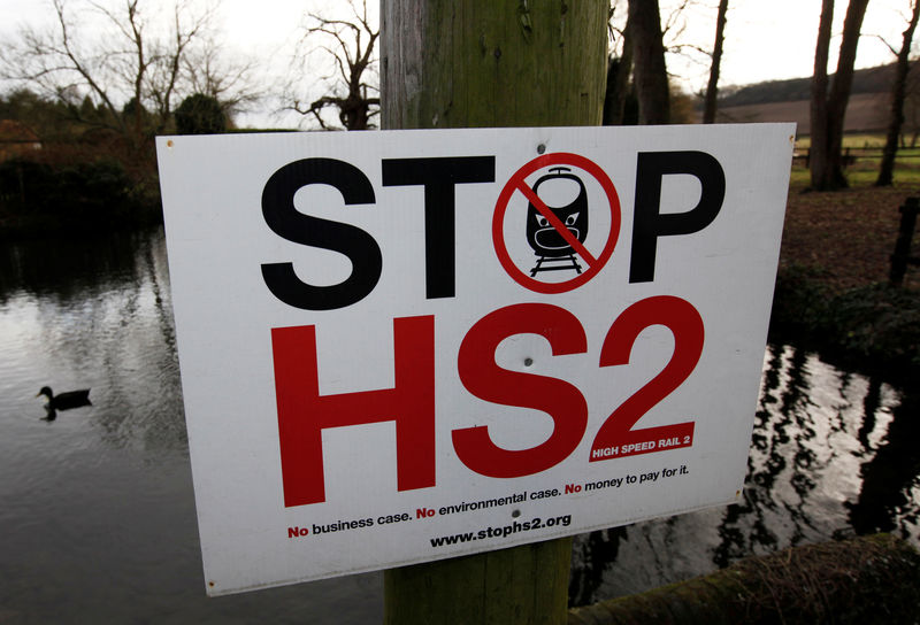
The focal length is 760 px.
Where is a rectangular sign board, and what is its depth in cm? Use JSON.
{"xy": [466, 336], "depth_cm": 73.6}
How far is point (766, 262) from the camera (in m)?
0.810
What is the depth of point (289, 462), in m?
0.727
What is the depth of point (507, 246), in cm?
72.5
